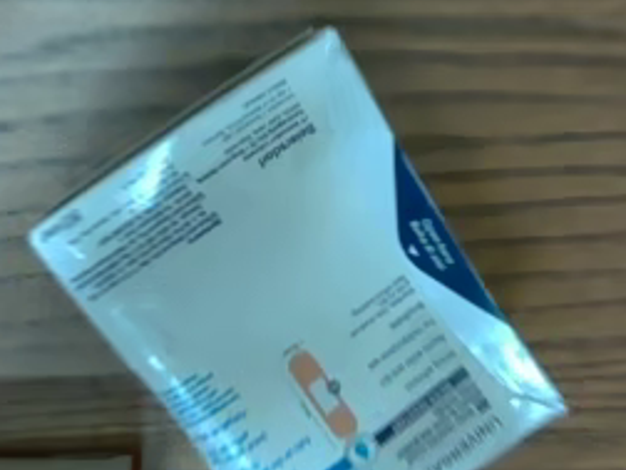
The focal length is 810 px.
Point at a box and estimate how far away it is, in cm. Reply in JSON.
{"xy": [254, 254], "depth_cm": 17.5}
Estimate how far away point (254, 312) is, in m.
0.178
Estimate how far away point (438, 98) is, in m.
0.211
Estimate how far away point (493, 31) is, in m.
0.208
